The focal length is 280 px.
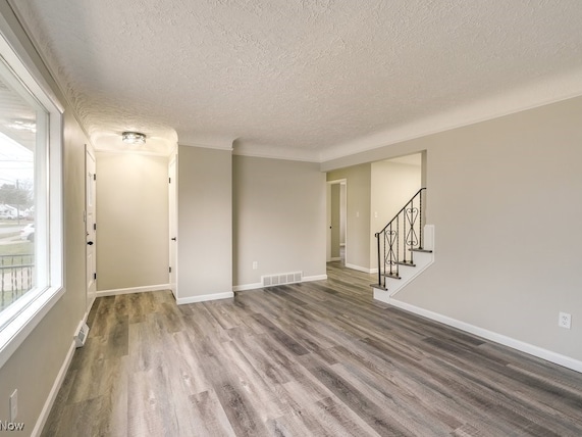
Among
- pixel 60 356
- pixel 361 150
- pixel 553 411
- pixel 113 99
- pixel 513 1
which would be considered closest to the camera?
pixel 513 1

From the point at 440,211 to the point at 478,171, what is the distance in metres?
0.61

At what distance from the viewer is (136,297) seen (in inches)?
174

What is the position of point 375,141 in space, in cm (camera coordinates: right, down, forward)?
(126, -115, 420)

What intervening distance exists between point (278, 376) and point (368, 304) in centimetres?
215

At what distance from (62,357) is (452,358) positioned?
128 inches

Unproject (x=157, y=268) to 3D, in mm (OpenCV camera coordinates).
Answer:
(-2267, 839, 4829)

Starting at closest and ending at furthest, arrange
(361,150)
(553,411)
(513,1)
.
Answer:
1. (513,1)
2. (553,411)
3. (361,150)

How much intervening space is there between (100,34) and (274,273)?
405 cm

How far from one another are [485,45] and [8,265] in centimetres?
326

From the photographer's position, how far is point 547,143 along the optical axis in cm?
252

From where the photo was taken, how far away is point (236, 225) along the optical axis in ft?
15.8

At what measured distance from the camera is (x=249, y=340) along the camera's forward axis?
2.93 meters

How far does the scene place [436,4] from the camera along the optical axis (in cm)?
157

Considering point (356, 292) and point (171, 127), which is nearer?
point (171, 127)

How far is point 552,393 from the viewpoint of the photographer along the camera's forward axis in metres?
2.04

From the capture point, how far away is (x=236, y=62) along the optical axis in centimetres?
218

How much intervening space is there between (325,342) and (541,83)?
309cm

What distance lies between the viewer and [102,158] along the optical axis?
4405 millimetres

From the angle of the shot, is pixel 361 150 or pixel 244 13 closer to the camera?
pixel 244 13

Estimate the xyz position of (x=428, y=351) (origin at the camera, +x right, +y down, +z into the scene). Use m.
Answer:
(1.30, 1.25, 2.66)

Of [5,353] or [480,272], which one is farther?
[480,272]

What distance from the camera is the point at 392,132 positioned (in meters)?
3.88
